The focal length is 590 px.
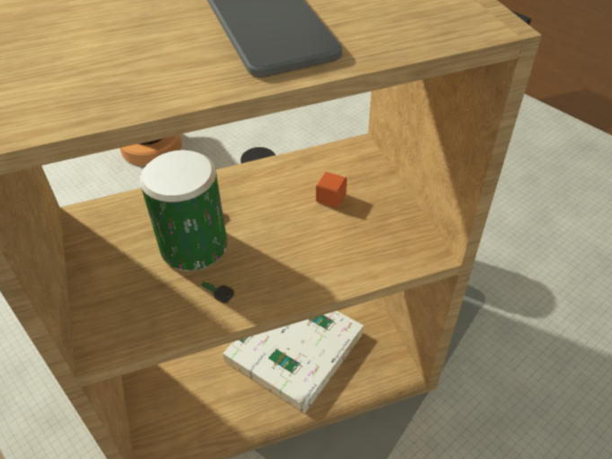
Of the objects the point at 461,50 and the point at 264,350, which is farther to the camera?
the point at 264,350

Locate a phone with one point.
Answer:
[270,24]

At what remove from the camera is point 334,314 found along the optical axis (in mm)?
876

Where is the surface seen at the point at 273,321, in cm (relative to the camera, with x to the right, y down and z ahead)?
(-3.2, 9.1, 58.5)

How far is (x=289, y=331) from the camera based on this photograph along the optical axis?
0.857m

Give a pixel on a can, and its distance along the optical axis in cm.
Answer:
(185, 209), 56.0 cm

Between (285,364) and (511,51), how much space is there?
1.717 feet

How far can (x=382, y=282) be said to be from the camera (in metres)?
0.616

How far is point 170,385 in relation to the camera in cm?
82.3

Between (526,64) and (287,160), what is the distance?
1.151 feet

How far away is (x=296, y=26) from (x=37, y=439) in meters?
0.657

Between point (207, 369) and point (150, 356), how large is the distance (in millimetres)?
292

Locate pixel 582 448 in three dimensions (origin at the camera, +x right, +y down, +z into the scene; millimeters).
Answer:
(355, 282, 776)

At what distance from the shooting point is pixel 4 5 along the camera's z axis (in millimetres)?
497

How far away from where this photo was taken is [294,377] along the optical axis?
0.806 metres

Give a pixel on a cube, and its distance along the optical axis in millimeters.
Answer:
[331,189], 674 millimeters

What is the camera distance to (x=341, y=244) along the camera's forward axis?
25.70 inches

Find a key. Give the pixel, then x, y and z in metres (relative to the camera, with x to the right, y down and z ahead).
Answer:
(219, 291), at (-0.088, 0.064, 0.606)

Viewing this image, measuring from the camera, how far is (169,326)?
22.89 inches

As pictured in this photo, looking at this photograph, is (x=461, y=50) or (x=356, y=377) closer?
(x=461, y=50)
